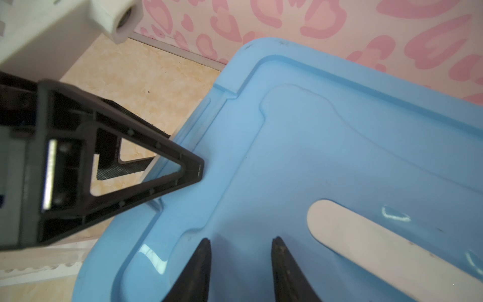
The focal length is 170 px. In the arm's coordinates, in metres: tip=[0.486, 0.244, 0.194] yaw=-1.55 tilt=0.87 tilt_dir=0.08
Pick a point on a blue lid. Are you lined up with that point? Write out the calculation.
Blue lid: at (339, 146)
Where the gripper would land, going straight down: (238, 246)
Error right in the picture ~ 0.071 m
Error up in the picture ~ 0.058 m
Picture right, in the arm's axes = (cos(yaw), sin(yaw)) = (cos(-1.55), sin(-1.55)) = (0.021, -1.000)
Picture up, in the arm's axes = (-sin(yaw), cos(yaw)) = (1.000, 0.021)
Move = error right * picture right + error up * picture up = 0.071 * (0.021, -1.000) + 0.058 * (1.000, 0.021) = (0.059, -0.070) m
New position = tip + move = (0.486, 0.244) + (0.059, -0.070) = (0.545, 0.174) m
Distance to move = sqrt(0.059**2 + (-0.070)**2) = 0.092 m
Lined up (within 0.02 m)? 0.092 >= 0.02, so no
